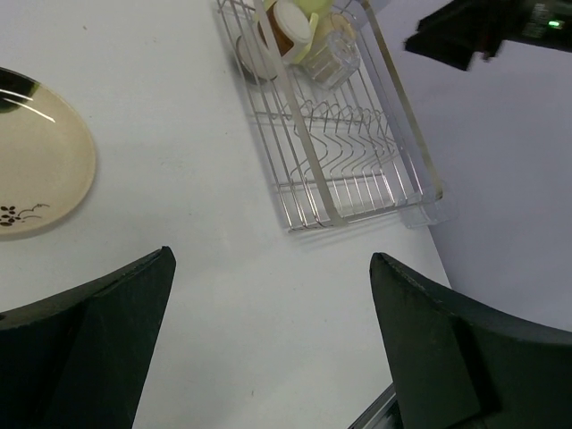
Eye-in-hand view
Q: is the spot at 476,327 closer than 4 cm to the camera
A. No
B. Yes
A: A
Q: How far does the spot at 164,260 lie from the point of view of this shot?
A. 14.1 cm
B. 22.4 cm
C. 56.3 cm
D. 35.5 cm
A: A
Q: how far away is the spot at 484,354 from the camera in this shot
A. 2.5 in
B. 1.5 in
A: A
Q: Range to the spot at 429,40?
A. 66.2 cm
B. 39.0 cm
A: B
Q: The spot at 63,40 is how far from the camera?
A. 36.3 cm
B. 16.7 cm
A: A
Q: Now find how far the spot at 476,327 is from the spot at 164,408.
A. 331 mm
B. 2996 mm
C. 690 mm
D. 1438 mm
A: A
